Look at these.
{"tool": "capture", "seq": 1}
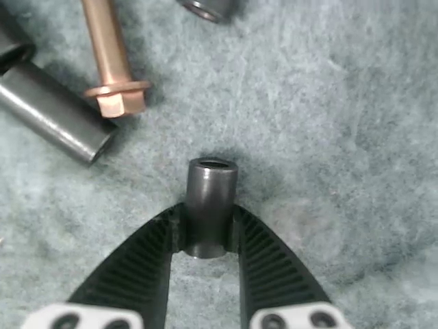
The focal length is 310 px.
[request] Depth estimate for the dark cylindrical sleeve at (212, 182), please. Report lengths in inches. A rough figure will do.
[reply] 4
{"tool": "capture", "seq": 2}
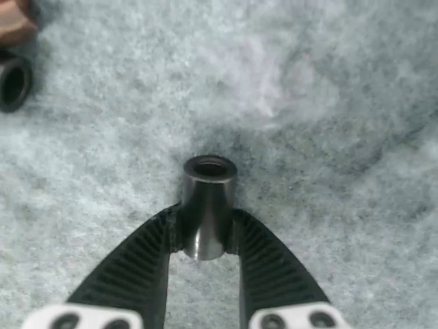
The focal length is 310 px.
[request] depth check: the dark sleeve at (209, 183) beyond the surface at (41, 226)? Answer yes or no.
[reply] no
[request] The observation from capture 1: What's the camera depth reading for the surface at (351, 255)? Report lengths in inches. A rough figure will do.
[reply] 5
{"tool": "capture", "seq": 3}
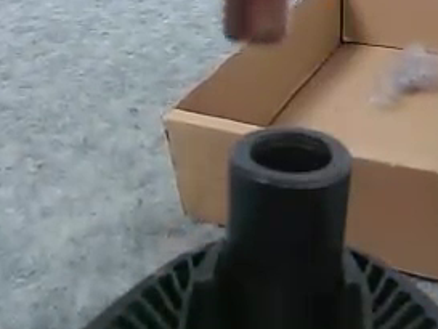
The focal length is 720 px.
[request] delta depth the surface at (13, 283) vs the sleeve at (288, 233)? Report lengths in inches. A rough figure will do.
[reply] 5
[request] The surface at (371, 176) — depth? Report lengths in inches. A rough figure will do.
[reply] 8
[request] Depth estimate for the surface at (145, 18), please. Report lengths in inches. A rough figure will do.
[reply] 16
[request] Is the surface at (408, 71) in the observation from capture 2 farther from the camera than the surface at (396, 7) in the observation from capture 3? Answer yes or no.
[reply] no
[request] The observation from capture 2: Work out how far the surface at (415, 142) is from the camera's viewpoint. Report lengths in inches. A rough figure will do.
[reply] 4
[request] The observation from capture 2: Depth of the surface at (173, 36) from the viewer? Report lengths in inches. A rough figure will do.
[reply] 4
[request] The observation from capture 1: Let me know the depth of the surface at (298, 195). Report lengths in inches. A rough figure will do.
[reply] 5
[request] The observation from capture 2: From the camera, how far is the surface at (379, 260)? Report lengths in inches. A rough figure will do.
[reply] 5
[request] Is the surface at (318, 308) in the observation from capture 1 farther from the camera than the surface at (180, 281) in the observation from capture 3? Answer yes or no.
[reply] no
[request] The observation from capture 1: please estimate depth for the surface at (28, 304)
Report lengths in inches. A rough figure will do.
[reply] 5
